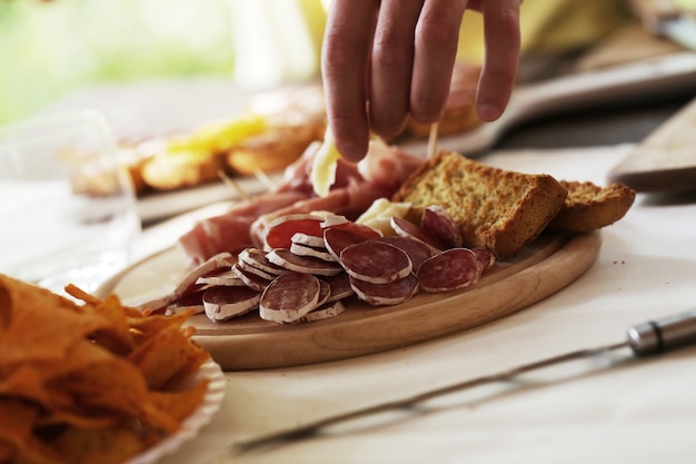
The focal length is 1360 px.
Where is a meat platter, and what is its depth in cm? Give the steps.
Location: (369, 321)
Endpoints: (102, 294), (592, 263)
Span in the image = sqrt((592 - 102)**2 + (294 - 263)**2) = 491 px
Actual span ~ 26.1 cm
Depth = focal length * actual span / span in the image = 1360 * 26.1 / 491 = 72.3 cm
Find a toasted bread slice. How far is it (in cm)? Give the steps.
Location: (486, 200)
Endpoints: (408, 180), (550, 218)
Span in the image = sqrt((550 - 408)**2 + (218 - 180)**2) = 147 px
Actual span ~ 8.5 cm
Depth = focal length * actual span / span in the image = 1360 * 8.5 / 147 = 78.6 cm
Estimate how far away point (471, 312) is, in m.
0.718
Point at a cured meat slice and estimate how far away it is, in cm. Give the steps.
Location: (304, 263)
Endpoints: (267, 255), (340, 272)
Span in the image = sqrt((340 - 267)**2 + (272 - 255)**2) = 75 px
Actual span ~ 4.0 cm
Depth = focal length * actual span / span in the image = 1360 * 4.0 / 75 = 72.5 cm
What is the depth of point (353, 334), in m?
0.708
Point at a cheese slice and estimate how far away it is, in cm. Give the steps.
Location: (325, 166)
Endpoints: (319, 195), (330, 129)
Span in the image = sqrt((330 - 319)**2 + (195 - 129)**2) = 67 px
Actual span ~ 4.3 cm
Depth = focal length * actual span / span in the image = 1360 * 4.3 / 67 = 87.3 cm
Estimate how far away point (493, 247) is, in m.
0.753
